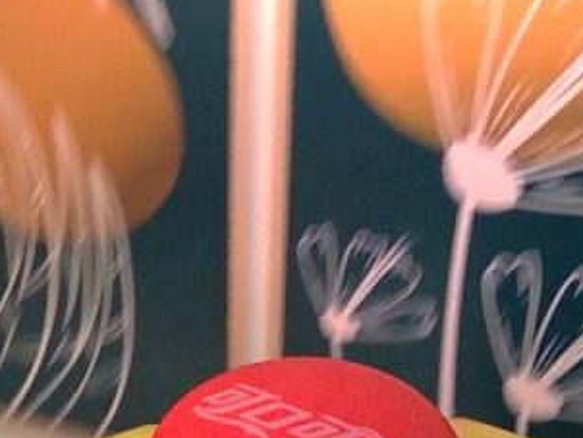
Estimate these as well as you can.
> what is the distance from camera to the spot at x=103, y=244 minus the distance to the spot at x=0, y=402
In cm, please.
-9.9 cm
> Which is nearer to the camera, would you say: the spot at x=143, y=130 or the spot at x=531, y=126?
the spot at x=531, y=126
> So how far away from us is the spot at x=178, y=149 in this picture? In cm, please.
57.7 cm
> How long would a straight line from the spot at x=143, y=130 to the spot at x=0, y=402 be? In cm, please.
32.7 cm
